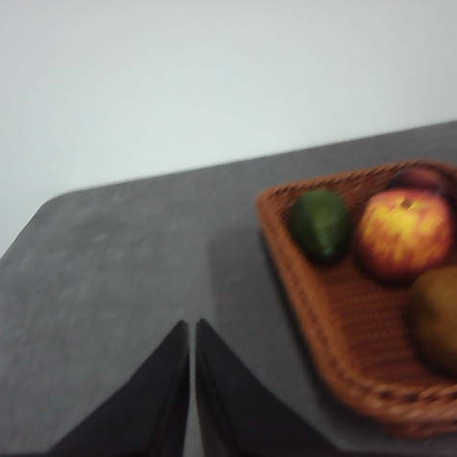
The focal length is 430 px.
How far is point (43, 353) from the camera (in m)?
0.379
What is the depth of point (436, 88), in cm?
70.4
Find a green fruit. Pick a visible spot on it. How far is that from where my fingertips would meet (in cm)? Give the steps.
Where the fingertips would meet: pixel (196, 333), depth ≈ 12.3 cm
Green fruit: pixel (320, 224), depth ≈ 37.9 cm
Ahead = object depth - fingertip depth = 37.9 - 12.3 = 25.6 cm
Right of the fingertips ≈ 11.1 cm
Down from the fingertips ≈ -3.4 cm
Total distance = sqrt(ahead^2 + right^2 + down^2) = sqrt(25.6^2 + 11.1^2 + (-3.4)^2) = 28.1 cm
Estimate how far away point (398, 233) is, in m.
0.325
